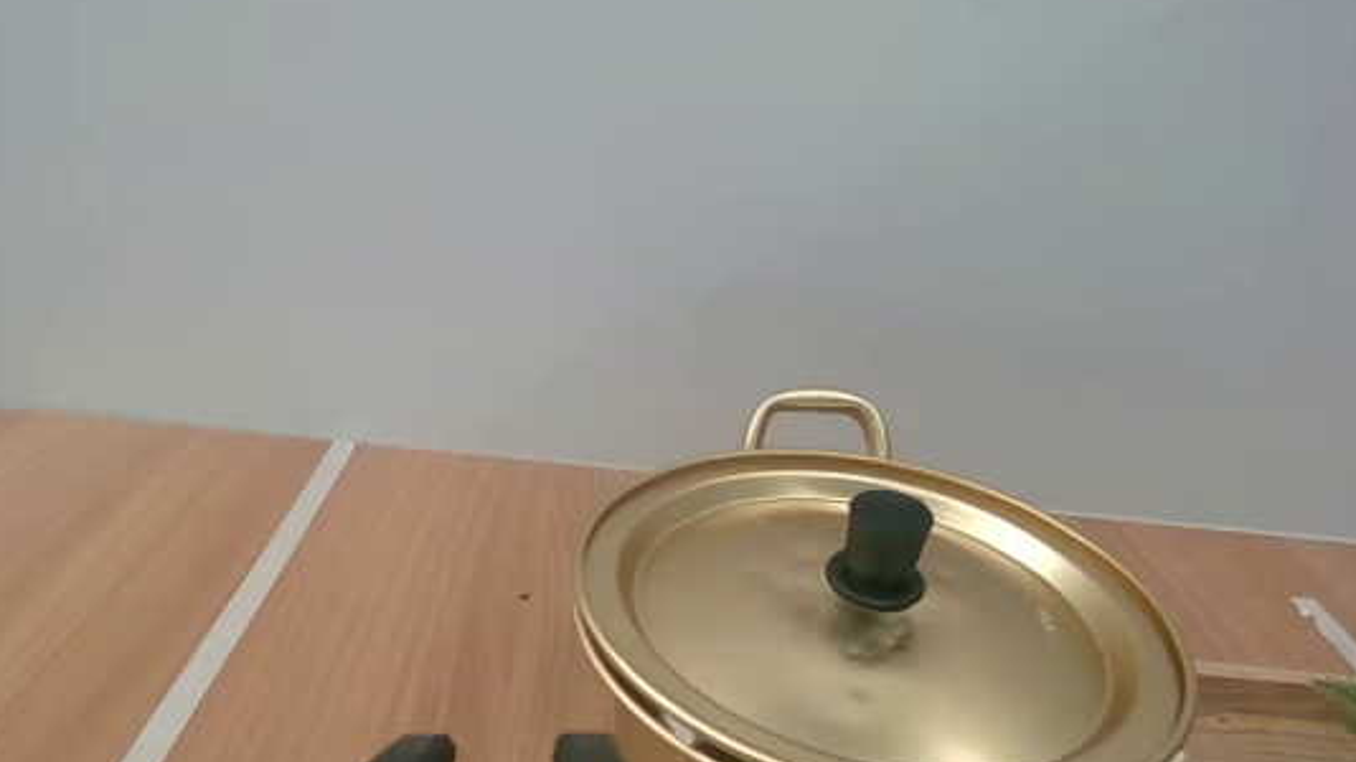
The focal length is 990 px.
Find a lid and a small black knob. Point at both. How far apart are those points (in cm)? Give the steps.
Lid: at (862, 621), depth ~ 26.6 cm
Small black knob: at (874, 570), depth ~ 26.9 cm
Gap in the image plane ~ 1.4 cm
Depth gap = 26.9 - 26.6 = 0.3 cm
Straight-line distance = sqrt(gap in the image plane**2 + depth gap**2) = sqrt(1.4**2 + 0.3**2) = 1.4 cm
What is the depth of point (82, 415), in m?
0.501
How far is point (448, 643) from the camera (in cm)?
36.6
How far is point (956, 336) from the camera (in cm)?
44.4
